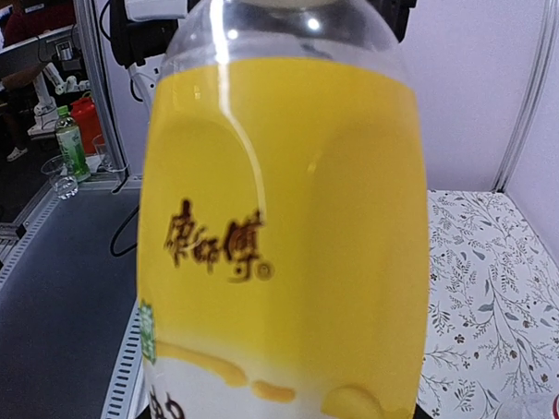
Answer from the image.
which is nearer, the spot at pixel 525,256 or the spot at pixel 108,206
spot at pixel 525,256

Between the spot at pixel 70,99 and the spot at pixel 489,373, which is nearer the lens?
spot at pixel 489,373

Given the spot at pixel 181,152 and the spot at pixel 131,70, return the one closer to the camera.
spot at pixel 181,152

Camera distance of the spot at pixel 54,251, in centimetres? Digits only.
54.4

Compute the norm of the vector from the spot at pixel 108,206 to the spot at pixel 70,99. I need it in centimetres. Digits only.
63.7

Give an estimate of the distance between the spot at pixel 131,70 and the spot at pixel 54,251. I need it in centimetres. Digits only.
42.3

